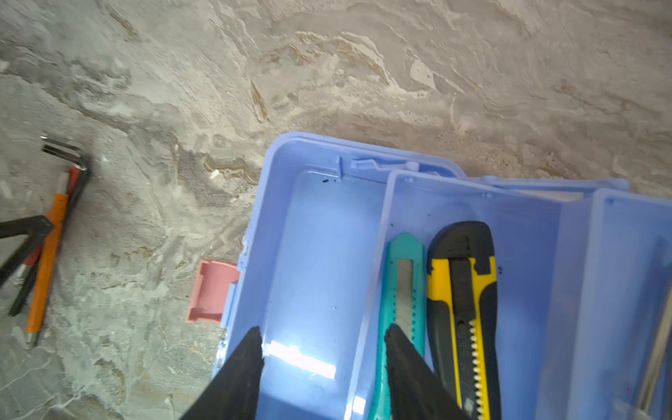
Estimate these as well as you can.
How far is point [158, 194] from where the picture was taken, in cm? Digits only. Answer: 28.4
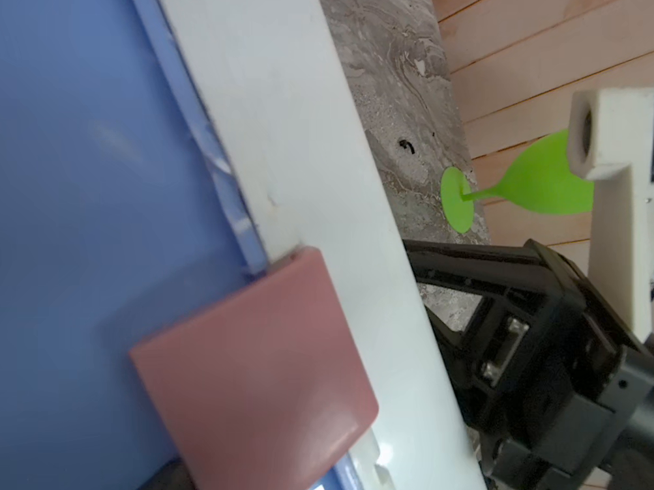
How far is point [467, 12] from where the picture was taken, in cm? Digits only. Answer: 56.6
